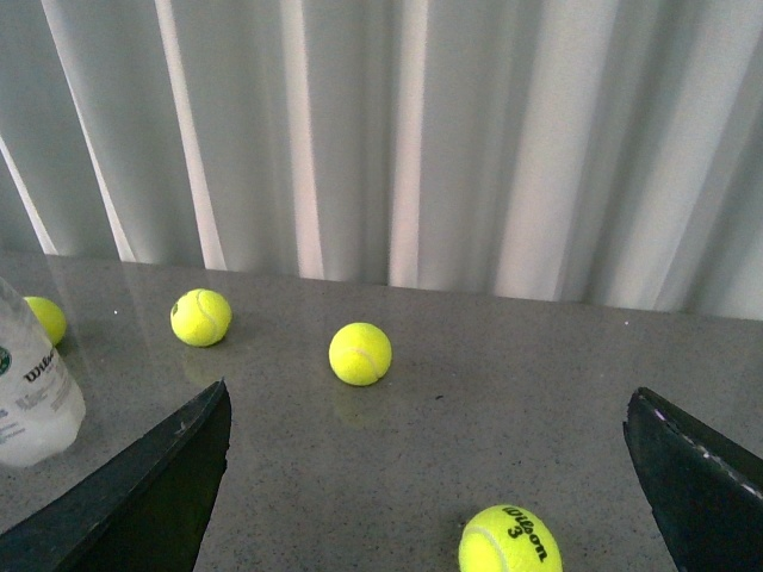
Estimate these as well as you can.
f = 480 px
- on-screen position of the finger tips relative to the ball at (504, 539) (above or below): above
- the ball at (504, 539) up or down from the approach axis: down
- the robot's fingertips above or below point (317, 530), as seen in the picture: above
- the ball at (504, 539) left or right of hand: right
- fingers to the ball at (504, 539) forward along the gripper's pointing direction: 10cm
